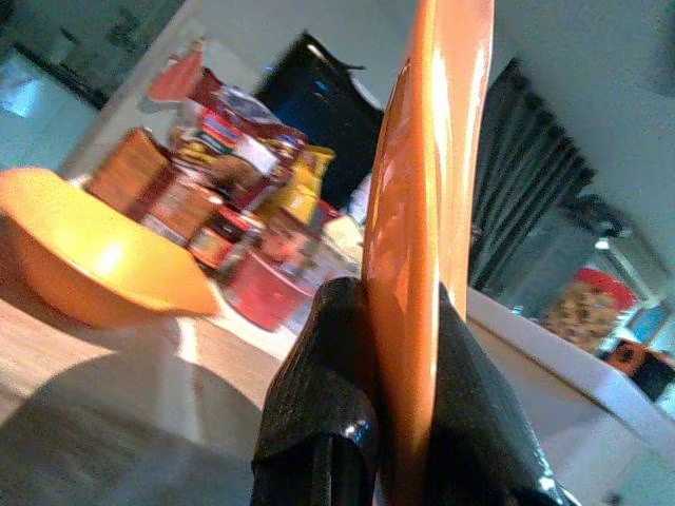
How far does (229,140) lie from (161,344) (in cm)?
36.2

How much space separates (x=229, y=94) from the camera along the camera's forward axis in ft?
2.170

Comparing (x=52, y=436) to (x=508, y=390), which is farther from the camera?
(x=52, y=436)

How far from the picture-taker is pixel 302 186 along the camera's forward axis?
0.692m

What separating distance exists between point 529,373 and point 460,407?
570 millimetres

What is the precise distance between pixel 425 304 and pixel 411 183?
0.75 inches

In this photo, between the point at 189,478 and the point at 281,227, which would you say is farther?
the point at 281,227

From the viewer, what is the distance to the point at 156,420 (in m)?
0.267

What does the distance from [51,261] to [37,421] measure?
8.9cm

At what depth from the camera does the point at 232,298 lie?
59.4 centimetres

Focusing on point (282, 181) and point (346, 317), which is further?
point (282, 181)

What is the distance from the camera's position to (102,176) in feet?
1.914

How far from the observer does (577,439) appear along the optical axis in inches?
18.75

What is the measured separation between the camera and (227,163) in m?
0.626

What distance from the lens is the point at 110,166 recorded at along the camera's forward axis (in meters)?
0.582

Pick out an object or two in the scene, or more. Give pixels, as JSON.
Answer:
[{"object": "plate", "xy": [432, 158]}]

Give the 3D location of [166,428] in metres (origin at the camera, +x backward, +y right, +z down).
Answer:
(-0.269, -0.110, 0.110)

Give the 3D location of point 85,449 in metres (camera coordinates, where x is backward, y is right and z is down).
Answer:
(-0.219, -0.130, 0.101)
